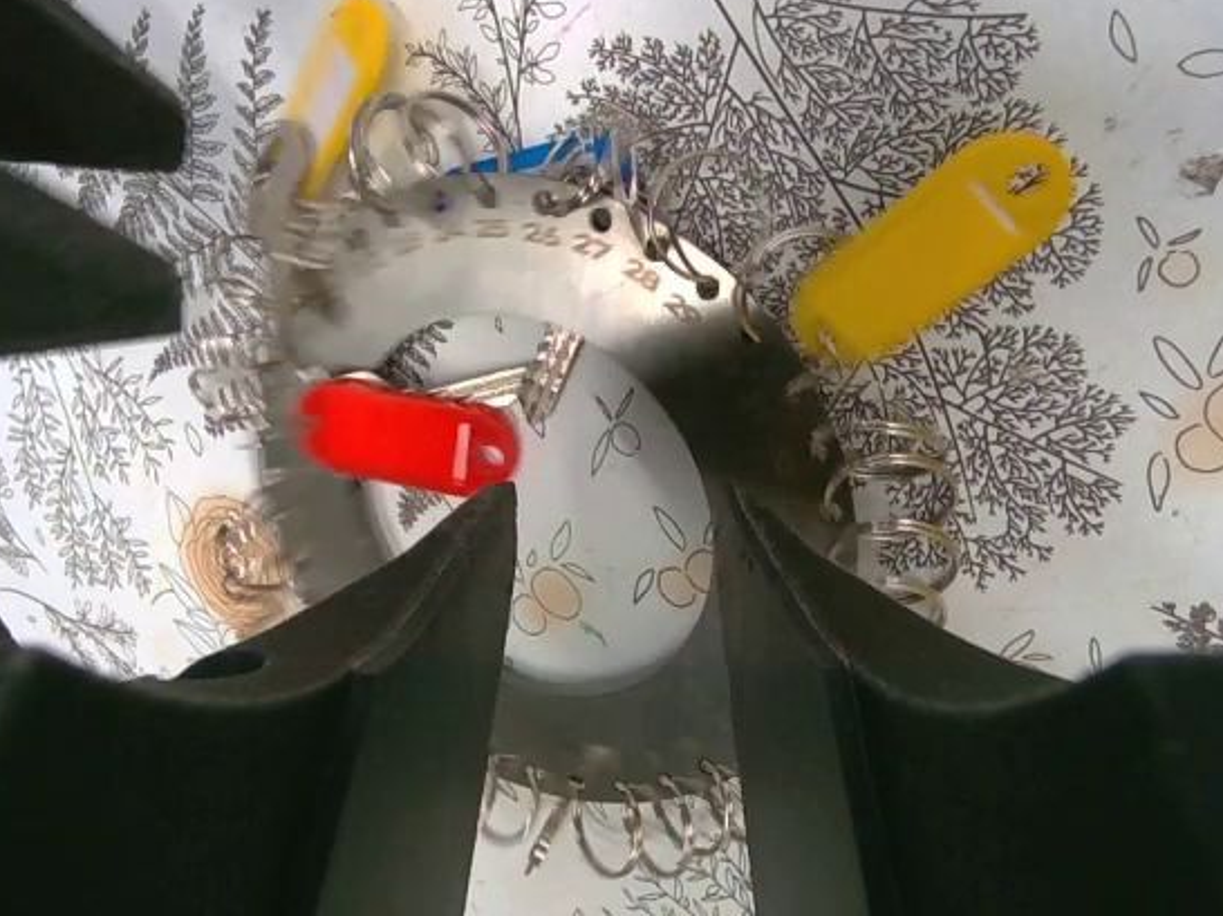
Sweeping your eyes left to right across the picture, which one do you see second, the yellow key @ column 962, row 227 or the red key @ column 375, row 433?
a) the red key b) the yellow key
b)
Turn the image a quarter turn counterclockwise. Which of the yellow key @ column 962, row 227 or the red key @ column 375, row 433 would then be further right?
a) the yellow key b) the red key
b)
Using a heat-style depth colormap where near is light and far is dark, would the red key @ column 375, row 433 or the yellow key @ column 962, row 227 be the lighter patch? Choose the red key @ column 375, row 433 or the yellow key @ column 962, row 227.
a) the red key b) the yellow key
b)
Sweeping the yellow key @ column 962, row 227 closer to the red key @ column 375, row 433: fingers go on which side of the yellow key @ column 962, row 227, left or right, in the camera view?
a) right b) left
a)
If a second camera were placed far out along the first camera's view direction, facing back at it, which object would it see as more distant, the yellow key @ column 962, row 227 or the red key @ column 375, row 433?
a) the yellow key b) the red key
a)
